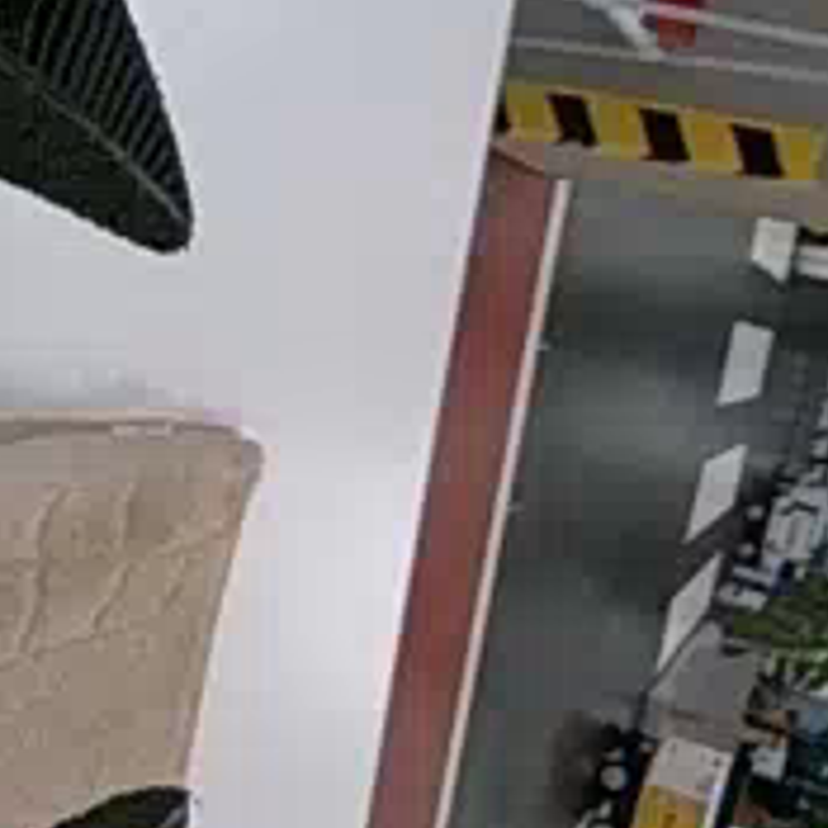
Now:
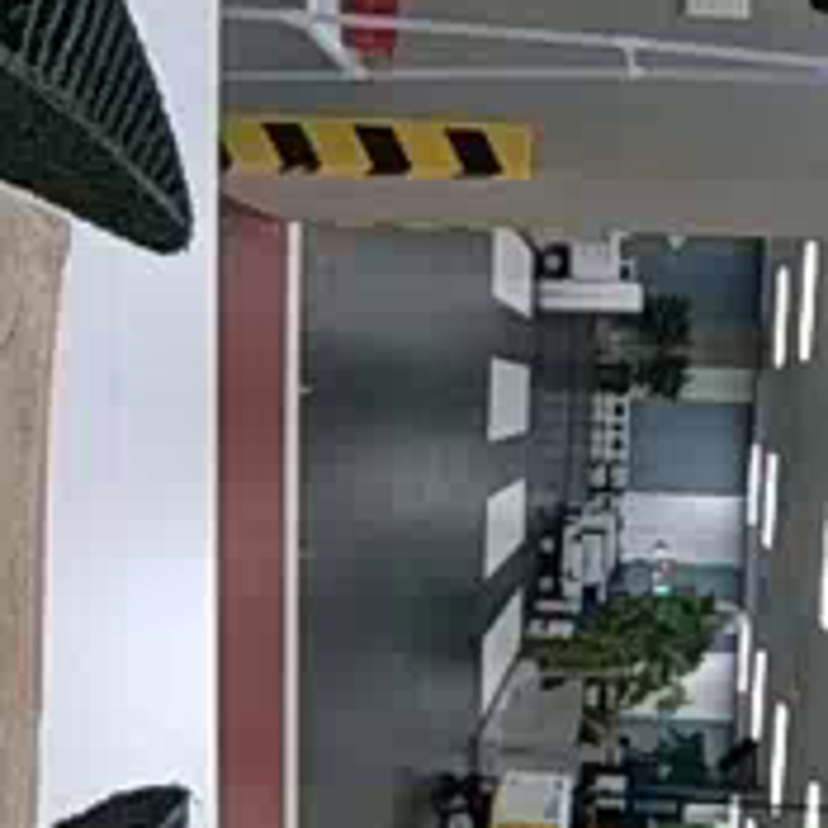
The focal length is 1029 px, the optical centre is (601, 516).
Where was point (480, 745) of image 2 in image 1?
[649, 702]
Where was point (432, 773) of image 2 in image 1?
[598, 721]
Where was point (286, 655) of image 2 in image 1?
[478, 600]
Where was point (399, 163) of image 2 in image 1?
[678, 152]
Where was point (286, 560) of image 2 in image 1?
[495, 510]
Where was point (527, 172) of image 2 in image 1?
[811, 179]
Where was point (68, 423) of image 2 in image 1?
[237, 632]
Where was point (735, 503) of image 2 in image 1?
out of view
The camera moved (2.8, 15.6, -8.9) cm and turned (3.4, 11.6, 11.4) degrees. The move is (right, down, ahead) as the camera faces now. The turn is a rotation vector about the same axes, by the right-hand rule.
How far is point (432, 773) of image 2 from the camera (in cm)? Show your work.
Match in image 1: (598, 721)
Lens distortion: small
Corrected for the turn = (598, 721) rotated by (-3.4, -11.6, -11.4) degrees = (435, 807)
Disparity in y = 807 - 773 = 34 px
Pixels from centre = 807 - 516 = 291 px
Depth = (focal length * move down - pixels from centre * move ahead) / disparity = (1029 * 15.6 - 291 * (-8.9)) / 34 = (16052.4 - (-2589.9)) / 34 = 18642.3 / 34 = 548.3 cm
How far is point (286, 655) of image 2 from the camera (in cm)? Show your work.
Match in image 1: (478, 600)
Lens distortion: small
Corrected for the turn = (478, 600) rotated by (-3.4, -11.6, -11.4) degrees = (285, 712)
Disparity in y = 712 - 655 = 57 px
Pixels from centre = 712 - 516 = 196 px
Depth = (focal length * move down - pixels from centre * move ahead) / disparity = (1029 * 15.6 - 196 * (-8.9)) / 57 = (16052.4 - (-1744.4)) / 57 = 17796.8 / 57 = 312.2 cm
